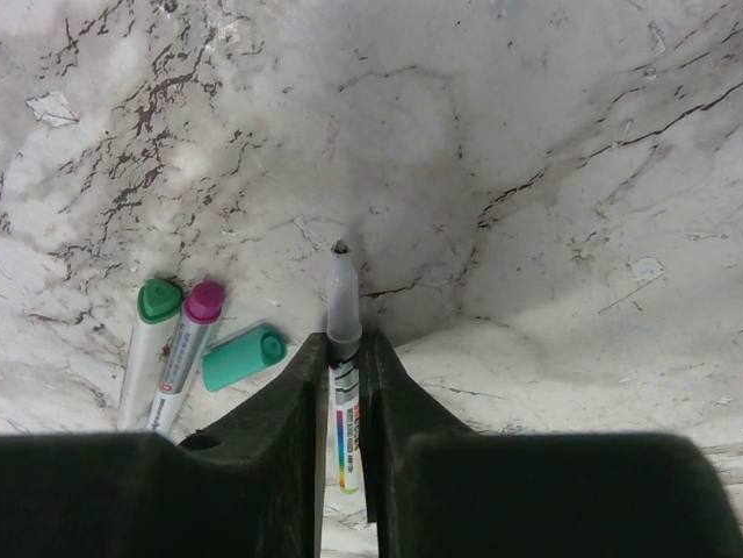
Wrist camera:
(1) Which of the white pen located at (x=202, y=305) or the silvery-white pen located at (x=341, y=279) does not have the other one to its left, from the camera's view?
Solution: The white pen.
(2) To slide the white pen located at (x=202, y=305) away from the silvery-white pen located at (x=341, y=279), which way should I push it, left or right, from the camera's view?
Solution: Left.
